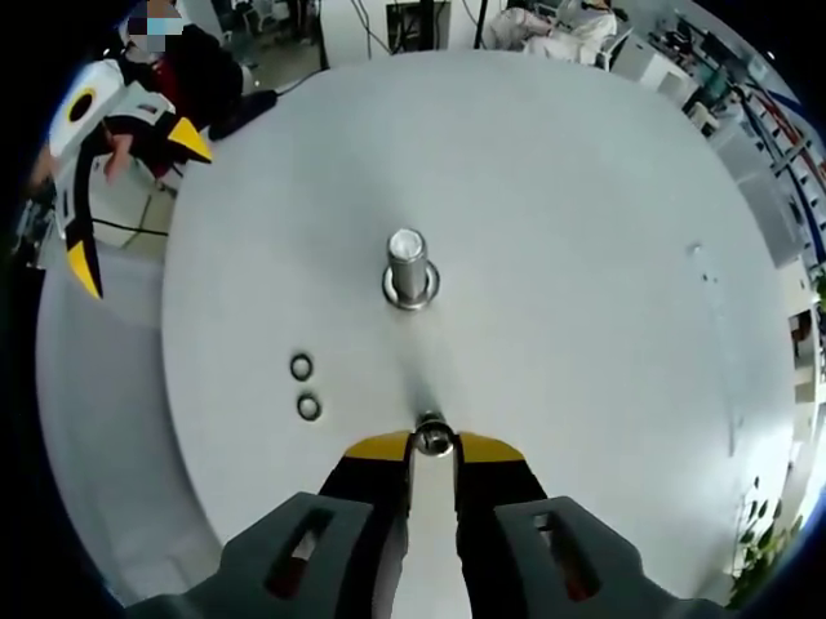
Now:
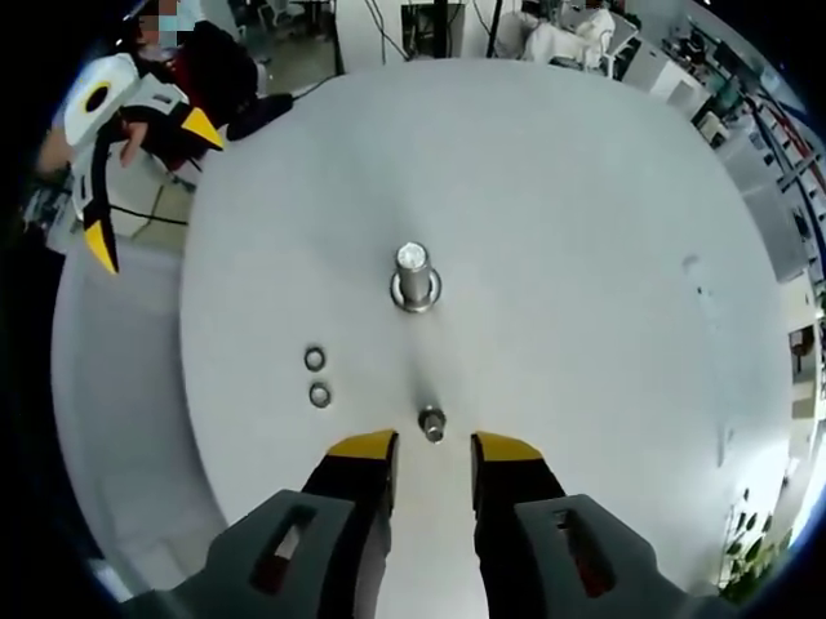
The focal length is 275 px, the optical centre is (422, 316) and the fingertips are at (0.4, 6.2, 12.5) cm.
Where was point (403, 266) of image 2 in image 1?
[396, 256]
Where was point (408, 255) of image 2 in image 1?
[401, 244]
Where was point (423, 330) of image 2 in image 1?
[420, 329]
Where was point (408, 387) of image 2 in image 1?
[404, 391]
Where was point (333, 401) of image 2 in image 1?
[323, 413]
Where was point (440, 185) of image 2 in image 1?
[432, 175]
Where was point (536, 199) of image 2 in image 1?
[533, 188]
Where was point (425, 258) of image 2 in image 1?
[421, 246]
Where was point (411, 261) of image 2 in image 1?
[405, 250]
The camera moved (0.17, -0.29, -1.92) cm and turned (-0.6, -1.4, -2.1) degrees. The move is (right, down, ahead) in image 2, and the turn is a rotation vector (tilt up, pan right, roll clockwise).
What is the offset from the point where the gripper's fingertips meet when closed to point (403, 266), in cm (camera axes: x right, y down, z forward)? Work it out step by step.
Same point in image 1: (396, 256)
Lens distortion: small
Corrected for the turn = (396, 256) rotated by (0.6, 1.4, 2.1) degrees = (405, 252)
Disparity in y = 252 - 266 = -14 px
Pixels from centre = 252 - 316 = -64 px
Depth = (focal length × move down - pixels from centre × move ahead) / disparity = (275 × (-0.29) - (-64) × (-1.92)) / (-14) = (-79.75 - 122.88) / (-14) = -202.63 / (-14) = 14.5 cm
Right of the camera = (x - centre x) × depth / focal length = (403 - 422) × 14.5 / 275 = -1.0 cm
Down from the camera = (y - centre y) × depth / focal length = (266 - 316) × 14.5 / 275 = -2.6 cm
From the fingertips = (right, down, depth) - fingertips = (-1.0, -2.6, 14.5) - (0.4, 6.2, 12.5) = (-1.4, -8.8, 2.0) cm
Would the fingertips close on that exact spot? no
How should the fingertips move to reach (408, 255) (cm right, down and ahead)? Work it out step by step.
Same point in image 1: (401, 244)
Lens distortion: small
Corrected for the turn = (401, 244) rotated by (0.6, 1.4, 2.1) degrees = (410, 240)
Disparity in y = 240 - 255 = -15 px
Pixels from centre = 240 - 316 = -76 px
Depth = (focal length × move down - pixels from centre × move ahead) / disparity = (275 × (-0.29) - (-76) × (-1.92)) / (-15) = (-79.75 - 145.92) / (-15) = -225.67 / (-15) = 15.0 cm
Right of the camera = (x - centre x) × depth / focal length = (408 - 422) × 15.0 / 275 = -0.8 cm
Down from the camera = (y - centre y) × depth / focal length = (255 - 316) × 15.0 / 275 = -3.3 cm
From the fingertips = (right, down, depth) - fingertips = (-0.8, -3.3, 15.0) - (0.4, 6.2, 12.5) = (-1.2, -9.5, 2.5) cm
Would the fingertips close on that exact spot? no
